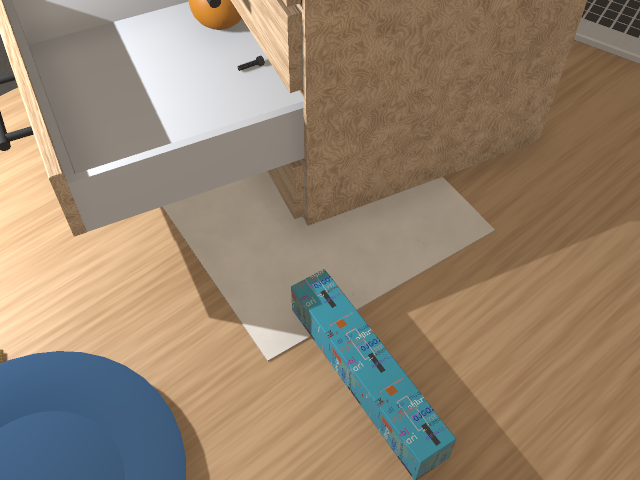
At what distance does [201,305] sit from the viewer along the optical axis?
75.1 cm

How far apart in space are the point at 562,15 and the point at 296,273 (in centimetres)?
36.2

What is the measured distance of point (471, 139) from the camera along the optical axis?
2.685 ft

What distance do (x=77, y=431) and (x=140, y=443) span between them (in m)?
0.060

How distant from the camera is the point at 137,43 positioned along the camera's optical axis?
32.76 inches

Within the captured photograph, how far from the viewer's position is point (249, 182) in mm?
843

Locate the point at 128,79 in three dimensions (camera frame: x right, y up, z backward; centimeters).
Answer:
(-20.2, 17.0, -79.8)

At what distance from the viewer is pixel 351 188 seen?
79.0 centimetres

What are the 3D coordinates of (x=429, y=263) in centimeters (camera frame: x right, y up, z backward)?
(11.3, -2.4, -78.0)

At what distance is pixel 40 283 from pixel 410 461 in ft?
1.339

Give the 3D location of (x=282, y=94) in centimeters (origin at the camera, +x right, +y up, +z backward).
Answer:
(-3.9, 15.1, -78.5)

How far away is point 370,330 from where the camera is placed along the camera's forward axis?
2.236 ft

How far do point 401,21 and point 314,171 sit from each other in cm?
17.3

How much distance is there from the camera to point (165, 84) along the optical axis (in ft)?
2.603

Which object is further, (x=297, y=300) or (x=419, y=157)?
(x=419, y=157)

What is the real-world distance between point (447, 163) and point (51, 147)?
16.44 inches

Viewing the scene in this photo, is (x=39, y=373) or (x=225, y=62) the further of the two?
(x=225, y=62)

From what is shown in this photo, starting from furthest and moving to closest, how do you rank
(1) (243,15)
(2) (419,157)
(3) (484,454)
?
(2) (419,157), (1) (243,15), (3) (484,454)

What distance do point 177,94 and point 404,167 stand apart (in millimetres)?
250

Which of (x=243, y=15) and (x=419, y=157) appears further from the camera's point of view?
(x=419, y=157)

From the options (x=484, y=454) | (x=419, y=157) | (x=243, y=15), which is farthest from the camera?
(x=419, y=157)

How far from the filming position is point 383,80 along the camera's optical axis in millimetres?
685

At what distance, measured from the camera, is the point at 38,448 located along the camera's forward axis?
2.162ft
